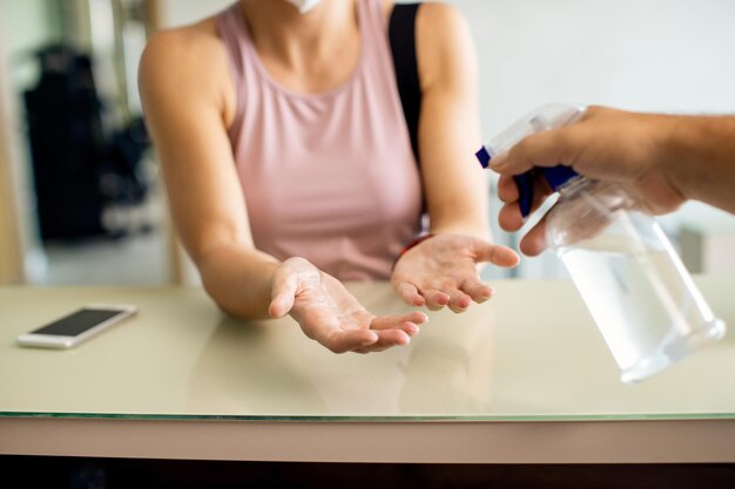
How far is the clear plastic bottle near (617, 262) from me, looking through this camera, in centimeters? around 84.4 cm
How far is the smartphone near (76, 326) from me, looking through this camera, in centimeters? around 100.0 cm
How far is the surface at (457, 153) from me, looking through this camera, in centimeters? around 122.4 cm
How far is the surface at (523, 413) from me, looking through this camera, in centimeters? around 77.6 cm
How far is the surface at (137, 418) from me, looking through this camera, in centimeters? around 79.3 cm
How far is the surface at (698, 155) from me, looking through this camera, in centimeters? around 77.9 cm
